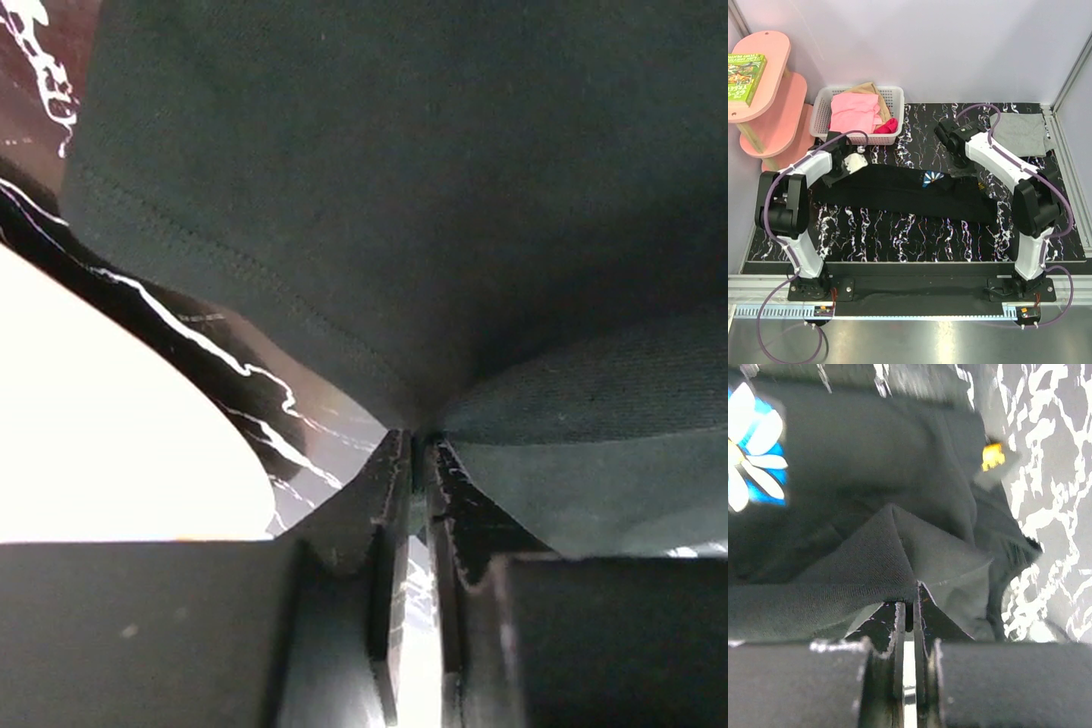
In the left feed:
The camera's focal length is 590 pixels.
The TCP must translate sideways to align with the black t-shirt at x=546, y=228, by 0.028 metres right.
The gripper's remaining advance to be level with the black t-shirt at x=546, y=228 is 0.026 metres.
